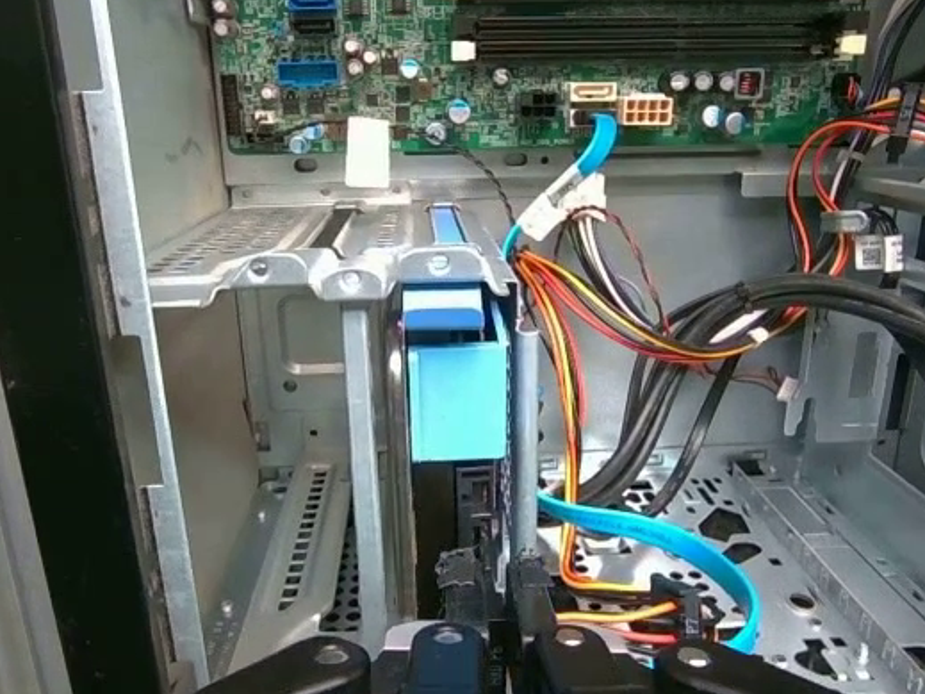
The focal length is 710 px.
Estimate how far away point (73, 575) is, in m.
0.144
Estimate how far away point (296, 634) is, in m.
0.212
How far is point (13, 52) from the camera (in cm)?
11.5
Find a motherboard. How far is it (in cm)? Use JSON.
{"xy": [478, 16], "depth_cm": 25.8}
